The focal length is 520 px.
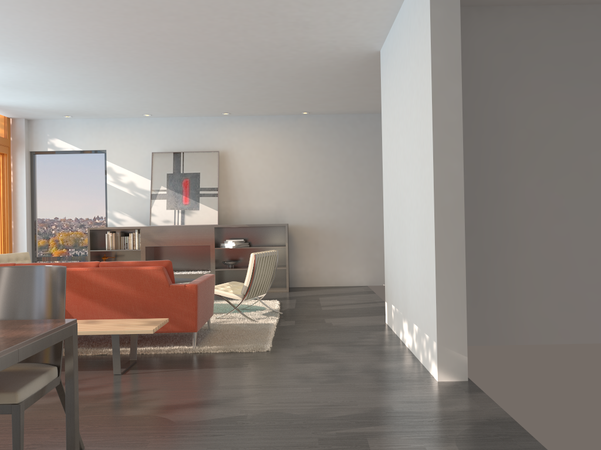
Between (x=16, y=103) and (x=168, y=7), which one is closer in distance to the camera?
(x=168, y=7)

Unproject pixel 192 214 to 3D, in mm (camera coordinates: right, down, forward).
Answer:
(-1893, -101, 9150)

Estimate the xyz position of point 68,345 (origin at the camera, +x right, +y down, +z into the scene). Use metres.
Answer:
(-1.13, 0.61, 2.53)

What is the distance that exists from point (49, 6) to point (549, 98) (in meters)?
4.61

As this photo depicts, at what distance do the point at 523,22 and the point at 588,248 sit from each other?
2.18 meters

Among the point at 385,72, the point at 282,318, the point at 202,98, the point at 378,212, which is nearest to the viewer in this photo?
the point at 385,72

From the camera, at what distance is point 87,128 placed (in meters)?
9.50

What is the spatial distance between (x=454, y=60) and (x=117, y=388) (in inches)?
134

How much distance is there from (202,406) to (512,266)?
121 inches

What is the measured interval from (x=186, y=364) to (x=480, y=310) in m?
2.68

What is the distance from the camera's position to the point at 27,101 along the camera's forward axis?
26.6ft

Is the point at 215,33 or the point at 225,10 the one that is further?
the point at 215,33

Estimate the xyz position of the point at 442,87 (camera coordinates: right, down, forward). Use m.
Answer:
(1.03, -0.96, 3.77)

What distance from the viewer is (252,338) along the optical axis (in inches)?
201

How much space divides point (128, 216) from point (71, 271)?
16.4 feet

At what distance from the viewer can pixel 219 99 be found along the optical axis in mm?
8201

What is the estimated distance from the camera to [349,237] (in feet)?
31.2

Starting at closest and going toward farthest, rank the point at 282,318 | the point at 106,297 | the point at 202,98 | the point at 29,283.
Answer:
1. the point at 29,283
2. the point at 106,297
3. the point at 282,318
4. the point at 202,98

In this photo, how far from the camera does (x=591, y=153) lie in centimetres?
482

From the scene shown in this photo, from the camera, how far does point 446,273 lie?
3.77 meters

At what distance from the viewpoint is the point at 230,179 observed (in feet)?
31.2

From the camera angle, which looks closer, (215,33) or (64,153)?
(215,33)

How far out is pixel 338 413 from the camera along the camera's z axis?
125 inches
